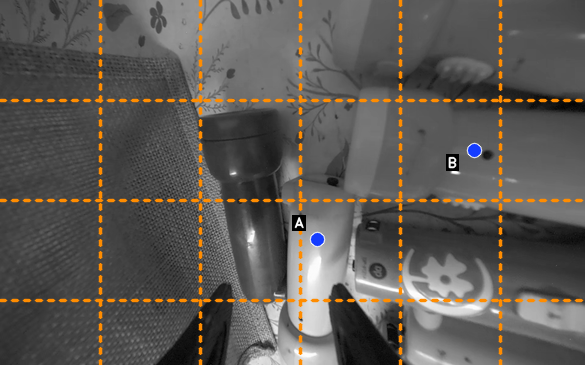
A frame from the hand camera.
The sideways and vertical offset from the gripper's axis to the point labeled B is 6 cm right and 6 cm up.
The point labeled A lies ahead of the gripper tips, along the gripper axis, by 2 cm.
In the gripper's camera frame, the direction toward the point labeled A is up.
